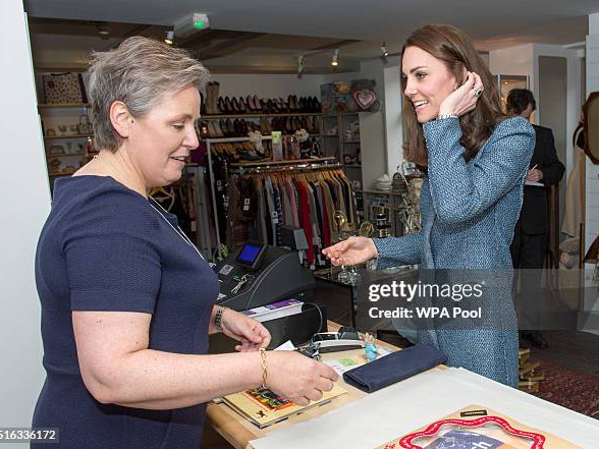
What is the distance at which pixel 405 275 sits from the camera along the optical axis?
11.6 ft

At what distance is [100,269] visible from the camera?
33.2 inches

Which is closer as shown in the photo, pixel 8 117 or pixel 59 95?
pixel 8 117

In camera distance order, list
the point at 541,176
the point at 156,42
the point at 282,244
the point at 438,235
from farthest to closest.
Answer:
the point at 541,176, the point at 282,244, the point at 438,235, the point at 156,42

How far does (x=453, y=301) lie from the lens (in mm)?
1511

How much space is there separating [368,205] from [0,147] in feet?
20.3

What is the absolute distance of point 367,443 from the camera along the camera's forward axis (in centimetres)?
109

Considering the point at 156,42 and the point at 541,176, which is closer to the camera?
the point at 156,42

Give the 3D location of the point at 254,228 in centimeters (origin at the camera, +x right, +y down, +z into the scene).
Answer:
(-53, 5, 624)

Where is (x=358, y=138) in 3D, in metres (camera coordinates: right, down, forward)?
(0.92, -1.34, 8.38)

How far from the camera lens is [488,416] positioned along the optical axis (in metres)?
1.12

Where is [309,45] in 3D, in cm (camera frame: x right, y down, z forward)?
(13, -237, 707)

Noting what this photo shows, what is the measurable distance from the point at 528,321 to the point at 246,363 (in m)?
4.17

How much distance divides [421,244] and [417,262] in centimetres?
13

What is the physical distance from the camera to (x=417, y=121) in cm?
167

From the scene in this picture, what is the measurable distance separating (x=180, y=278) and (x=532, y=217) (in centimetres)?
371

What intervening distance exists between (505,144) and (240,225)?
4982 mm

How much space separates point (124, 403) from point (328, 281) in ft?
8.34

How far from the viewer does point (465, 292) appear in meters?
1.50

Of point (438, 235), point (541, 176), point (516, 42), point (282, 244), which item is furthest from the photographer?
point (516, 42)

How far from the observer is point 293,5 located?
12.2ft

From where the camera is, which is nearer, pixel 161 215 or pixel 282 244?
pixel 161 215

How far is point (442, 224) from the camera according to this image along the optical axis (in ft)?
4.85
